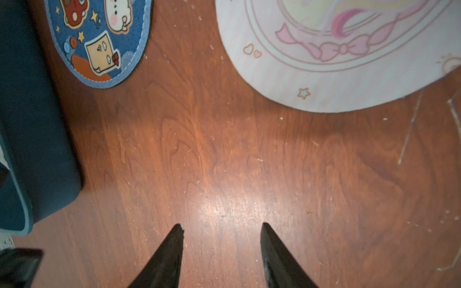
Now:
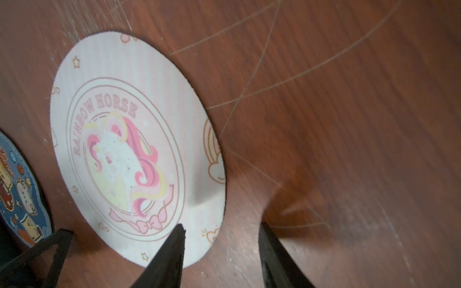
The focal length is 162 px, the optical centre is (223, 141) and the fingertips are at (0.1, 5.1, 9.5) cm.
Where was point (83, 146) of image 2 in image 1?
out of view
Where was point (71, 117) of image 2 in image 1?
out of view
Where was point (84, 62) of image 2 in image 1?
out of view
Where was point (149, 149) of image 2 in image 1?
out of view
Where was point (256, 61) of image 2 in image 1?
out of view
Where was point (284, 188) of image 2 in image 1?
out of view
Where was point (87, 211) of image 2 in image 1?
[234, 29]
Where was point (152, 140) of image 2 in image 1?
out of view
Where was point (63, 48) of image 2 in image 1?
out of view
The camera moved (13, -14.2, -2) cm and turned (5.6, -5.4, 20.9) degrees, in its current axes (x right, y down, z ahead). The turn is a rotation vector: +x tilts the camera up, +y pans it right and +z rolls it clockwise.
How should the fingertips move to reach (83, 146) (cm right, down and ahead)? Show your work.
In image 1: out of view, so can't triangulate
Estimated depth ~ 13.9 cm
Right of the camera = (x - centre x) * depth / focal length = (83 - 223) * 13.9 / 162 = -12.0 cm
Down from the camera = (y - centre y) * depth / focal length = (146 - 141) * 13.9 / 162 = 0.4 cm
From the fingertips = (right, down, depth) - fingertips = (-12.0, 0.4, 13.9) - (0.1, 5.1, 9.5) = (-12.1, -4.7, 4.4) cm
Would the fingertips close on that exact spot? no
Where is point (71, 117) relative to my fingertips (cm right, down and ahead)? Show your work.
In image 1: out of view, so can't triangulate
Estimated depth ~ 13.6 cm
Right of the camera = (x - centre x) * depth / focal length = (71 - 223) * 13.6 / 162 = -12.8 cm
Down from the camera = (y - centre y) * depth / focal length = (117 - 141) * 13.6 / 162 = -2.0 cm
From the fingertips = (right, down, depth) - fingertips = (-12.8, -2.0, 13.6) - (0.1, 5.1, 9.5) = (-12.9, -7.1, 4.1) cm
Would the fingertips close on that exact spot? no
